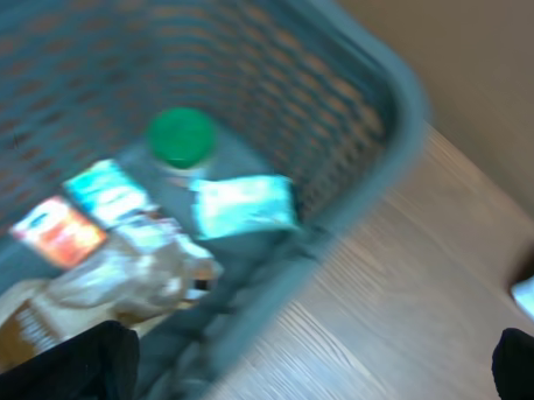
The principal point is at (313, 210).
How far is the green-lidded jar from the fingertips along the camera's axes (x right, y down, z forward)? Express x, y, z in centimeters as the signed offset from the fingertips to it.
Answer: (-14.7, -12.0, 32.4)
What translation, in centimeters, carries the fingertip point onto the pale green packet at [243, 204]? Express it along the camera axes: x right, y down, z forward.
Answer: (-8.6, -4.2, 37.4)
